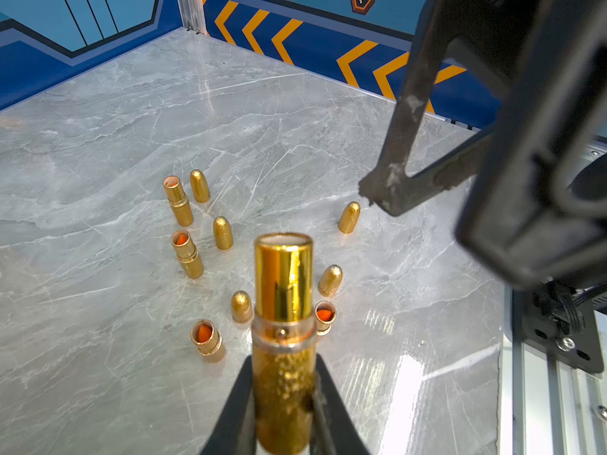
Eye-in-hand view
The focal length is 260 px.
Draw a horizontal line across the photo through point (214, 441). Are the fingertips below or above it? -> Above.
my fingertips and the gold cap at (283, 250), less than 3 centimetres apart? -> No.
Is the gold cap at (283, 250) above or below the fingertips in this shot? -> Above.
